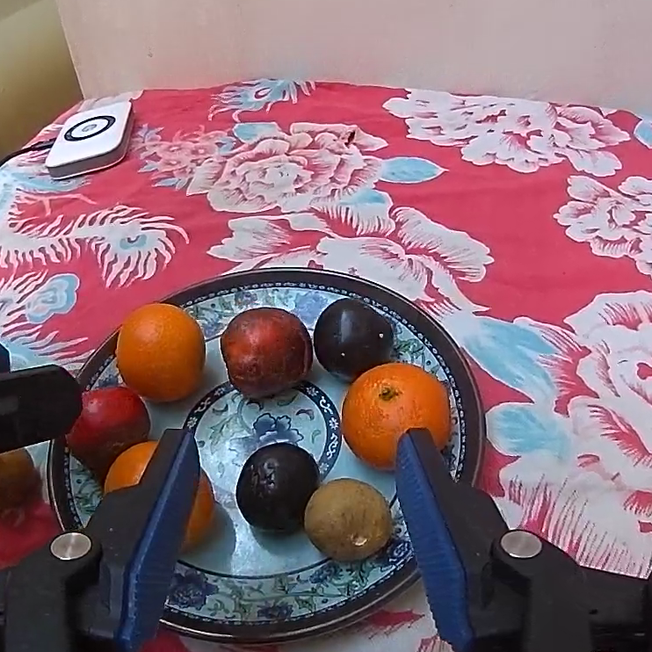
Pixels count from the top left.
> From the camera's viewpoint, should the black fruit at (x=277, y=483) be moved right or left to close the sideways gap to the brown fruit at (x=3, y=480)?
left
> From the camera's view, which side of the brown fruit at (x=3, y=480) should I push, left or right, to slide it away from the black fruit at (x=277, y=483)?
right
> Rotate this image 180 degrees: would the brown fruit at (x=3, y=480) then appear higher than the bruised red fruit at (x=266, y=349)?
yes
